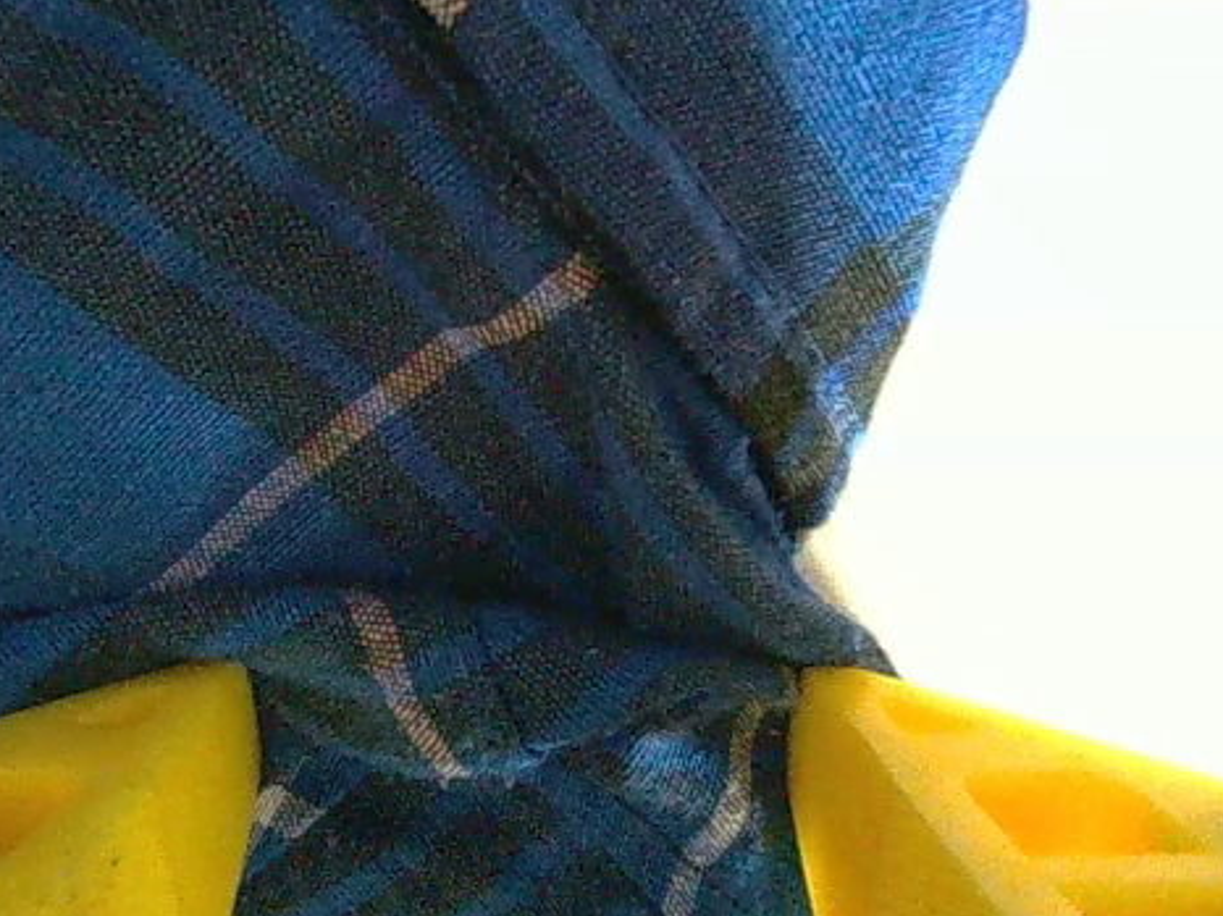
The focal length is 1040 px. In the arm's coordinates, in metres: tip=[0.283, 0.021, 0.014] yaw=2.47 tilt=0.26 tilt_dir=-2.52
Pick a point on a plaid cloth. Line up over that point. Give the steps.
Plaid cloth: pixel (318, 166)
Spot straight below the gripper: (525, 716)
Gap right in the picture ≈ -0.016 m
Gap up in the picture ≈ 0.050 m
Picture right, in the arm's axes = (cos(yaw), sin(yaw)) = (cos(2.47), sin(2.47)) = (-0.783, 0.622)
Picture up, in the arm's axes = (-sin(yaw), cos(yaw)) = (-0.622, -0.783)
Move = gap right × picture right + gap up × picture up = -0.016 × (-0.783, 0.622) + 0.050 × (-0.622, -0.783) = (-0.019, -0.049) m
Goal = tip + move = (0.283, 0.021) + (-0.019, -0.049) = (0.264, -0.028) m
Length of the move = √((-0.019)² + (-0.049)²) = 0.053 m
Lined up before moving (within 0.02 m)? 0.053 ≥ 0.02, so no
